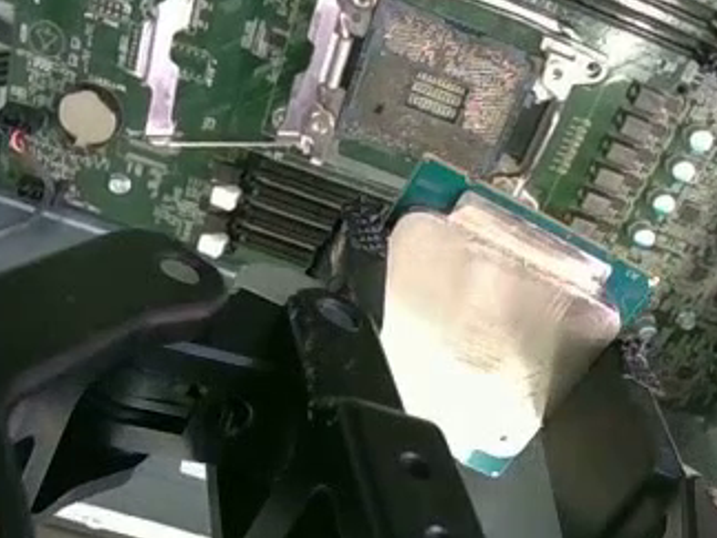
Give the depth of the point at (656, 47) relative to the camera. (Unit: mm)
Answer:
300
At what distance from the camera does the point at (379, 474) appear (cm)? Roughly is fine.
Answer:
8
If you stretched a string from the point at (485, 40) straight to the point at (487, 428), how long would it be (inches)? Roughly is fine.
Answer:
7
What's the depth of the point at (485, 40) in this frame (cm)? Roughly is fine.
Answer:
30
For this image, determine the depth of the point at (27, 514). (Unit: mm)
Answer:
66
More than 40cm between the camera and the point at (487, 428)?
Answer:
no
